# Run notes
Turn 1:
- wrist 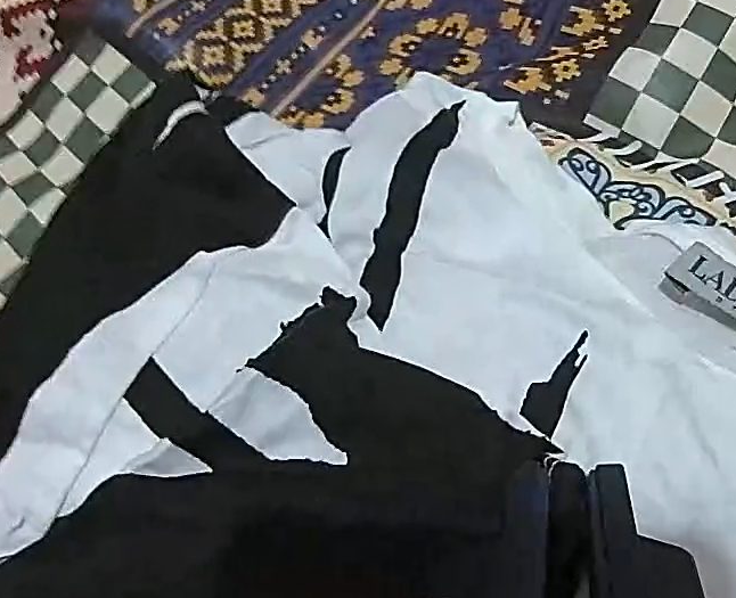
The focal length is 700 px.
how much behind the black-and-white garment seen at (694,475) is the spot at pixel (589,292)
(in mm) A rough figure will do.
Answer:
32
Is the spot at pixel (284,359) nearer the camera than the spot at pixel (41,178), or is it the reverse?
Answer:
spot at pixel (284,359)
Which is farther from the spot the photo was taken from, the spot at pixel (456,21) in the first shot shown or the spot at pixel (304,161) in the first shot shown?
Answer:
spot at pixel (456,21) in the first shot shown
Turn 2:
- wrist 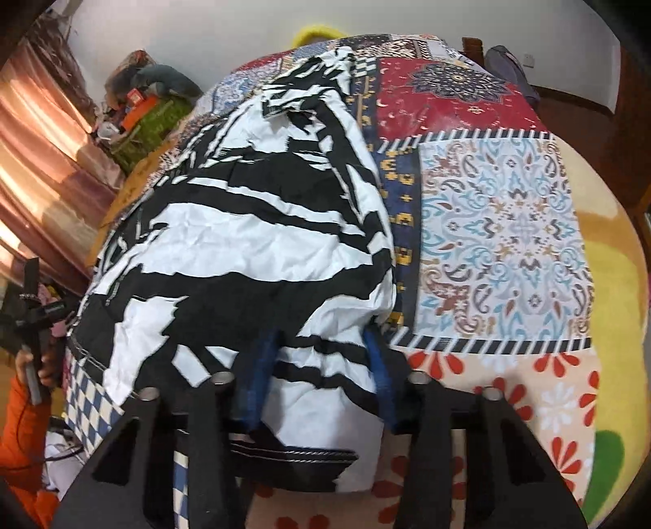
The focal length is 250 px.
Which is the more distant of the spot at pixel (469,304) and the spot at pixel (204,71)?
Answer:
spot at pixel (204,71)
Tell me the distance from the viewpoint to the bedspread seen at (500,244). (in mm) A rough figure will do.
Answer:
127
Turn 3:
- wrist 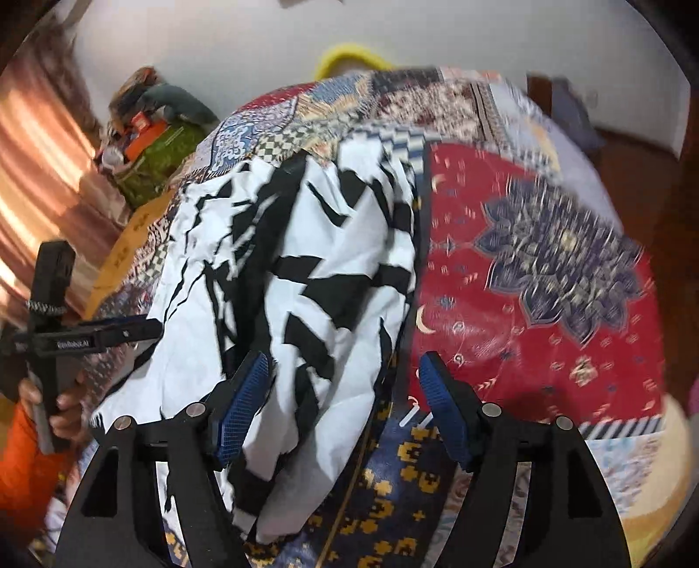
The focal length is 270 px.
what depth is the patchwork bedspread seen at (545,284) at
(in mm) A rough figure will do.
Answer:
116
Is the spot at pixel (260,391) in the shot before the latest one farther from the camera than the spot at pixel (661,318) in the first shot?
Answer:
no
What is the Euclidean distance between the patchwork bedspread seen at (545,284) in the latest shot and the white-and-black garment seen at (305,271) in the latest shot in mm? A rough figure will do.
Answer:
135
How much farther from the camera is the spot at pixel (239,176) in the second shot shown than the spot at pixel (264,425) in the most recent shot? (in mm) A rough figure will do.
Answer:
89
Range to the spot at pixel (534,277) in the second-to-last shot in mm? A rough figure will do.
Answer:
107
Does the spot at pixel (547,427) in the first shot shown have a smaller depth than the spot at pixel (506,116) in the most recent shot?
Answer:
yes
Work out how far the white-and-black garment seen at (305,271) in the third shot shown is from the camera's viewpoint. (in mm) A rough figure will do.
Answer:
151
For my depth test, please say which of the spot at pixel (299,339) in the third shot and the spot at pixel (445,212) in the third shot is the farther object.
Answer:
spot at pixel (445,212) in the third shot
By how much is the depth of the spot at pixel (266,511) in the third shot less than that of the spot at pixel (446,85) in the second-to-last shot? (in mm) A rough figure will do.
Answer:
86
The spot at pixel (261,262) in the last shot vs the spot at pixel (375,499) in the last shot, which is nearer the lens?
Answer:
spot at pixel (375,499) in the last shot
